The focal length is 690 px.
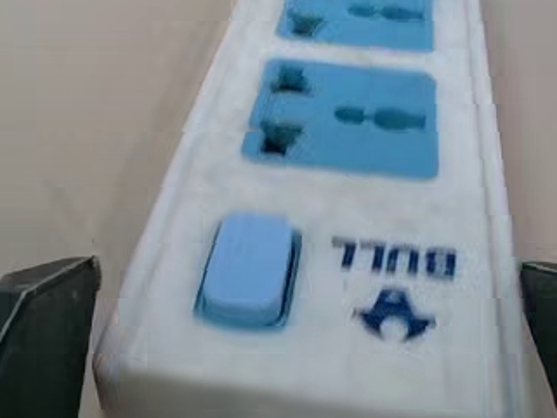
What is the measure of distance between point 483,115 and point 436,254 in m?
0.039

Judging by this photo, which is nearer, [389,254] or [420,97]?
[389,254]

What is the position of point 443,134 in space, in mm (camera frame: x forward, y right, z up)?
(122, 29, 13)

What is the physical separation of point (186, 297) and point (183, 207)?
1.8 centimetres

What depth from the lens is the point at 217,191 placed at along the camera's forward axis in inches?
4.22

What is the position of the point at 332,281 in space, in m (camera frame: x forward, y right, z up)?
(0.096, 0.007, -0.010)

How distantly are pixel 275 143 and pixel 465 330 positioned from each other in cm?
4.6

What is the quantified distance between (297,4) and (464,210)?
6.6 centimetres

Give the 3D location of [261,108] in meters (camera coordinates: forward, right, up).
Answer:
(0.123, -0.003, 0.018)

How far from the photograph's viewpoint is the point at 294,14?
146 millimetres

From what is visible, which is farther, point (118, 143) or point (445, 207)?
point (118, 143)

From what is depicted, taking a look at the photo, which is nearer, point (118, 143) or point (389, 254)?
point (389, 254)

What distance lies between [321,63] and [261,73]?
0.040 feet

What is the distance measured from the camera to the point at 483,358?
8.9 cm

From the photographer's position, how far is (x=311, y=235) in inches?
4.00

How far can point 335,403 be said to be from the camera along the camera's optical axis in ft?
0.279

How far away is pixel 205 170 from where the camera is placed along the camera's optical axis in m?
0.111

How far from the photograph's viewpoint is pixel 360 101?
126 mm

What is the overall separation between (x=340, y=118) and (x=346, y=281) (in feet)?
0.131

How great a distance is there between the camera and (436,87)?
0.435 feet

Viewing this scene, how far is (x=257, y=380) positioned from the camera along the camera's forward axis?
8.5 centimetres
